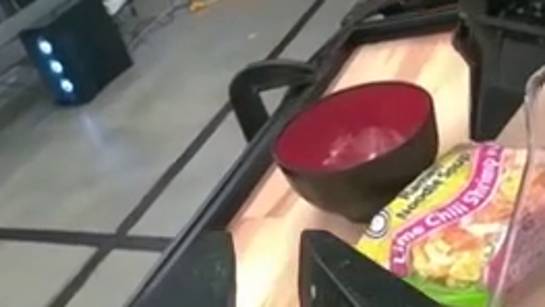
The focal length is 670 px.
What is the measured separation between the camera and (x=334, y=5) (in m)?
3.599

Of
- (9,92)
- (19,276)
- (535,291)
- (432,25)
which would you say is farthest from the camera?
(9,92)

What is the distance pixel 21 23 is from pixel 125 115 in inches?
36.27

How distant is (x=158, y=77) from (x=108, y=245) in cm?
154.3

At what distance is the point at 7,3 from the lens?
3.798m

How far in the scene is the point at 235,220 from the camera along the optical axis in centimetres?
55.4

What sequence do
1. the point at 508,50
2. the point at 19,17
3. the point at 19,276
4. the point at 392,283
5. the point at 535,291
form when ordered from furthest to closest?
the point at 19,17 → the point at 19,276 → the point at 508,50 → the point at 535,291 → the point at 392,283

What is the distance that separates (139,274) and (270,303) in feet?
5.803

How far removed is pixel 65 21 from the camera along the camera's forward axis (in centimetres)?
373.5

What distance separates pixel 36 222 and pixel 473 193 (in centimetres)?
260.3

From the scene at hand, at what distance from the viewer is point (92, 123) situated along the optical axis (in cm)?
350.1

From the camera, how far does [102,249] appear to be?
92.66 inches

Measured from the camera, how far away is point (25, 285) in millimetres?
2353

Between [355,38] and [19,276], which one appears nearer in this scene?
[355,38]

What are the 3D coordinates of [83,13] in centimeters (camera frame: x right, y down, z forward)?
(-110.8, -81.8, 383.3)

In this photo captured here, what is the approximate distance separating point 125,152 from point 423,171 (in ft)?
8.807

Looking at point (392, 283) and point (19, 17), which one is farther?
point (19, 17)

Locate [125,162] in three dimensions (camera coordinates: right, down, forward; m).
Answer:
(-0.656, 0.041, 2.933)

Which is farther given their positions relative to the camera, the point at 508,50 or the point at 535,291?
the point at 508,50

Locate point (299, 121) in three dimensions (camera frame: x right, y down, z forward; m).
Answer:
(0.019, -0.025, 0.519)

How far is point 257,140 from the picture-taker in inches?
24.74

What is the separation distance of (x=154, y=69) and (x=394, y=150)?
353.4 cm

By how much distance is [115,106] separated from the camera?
141.02 inches
